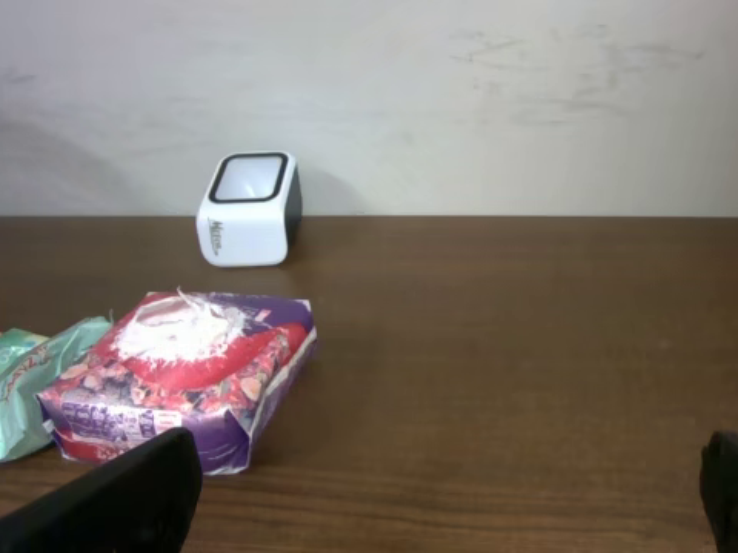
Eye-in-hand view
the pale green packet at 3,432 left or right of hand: left
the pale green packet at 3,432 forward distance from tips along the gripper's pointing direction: 146 mm
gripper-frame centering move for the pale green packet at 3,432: left: 253 mm, down: 128 mm
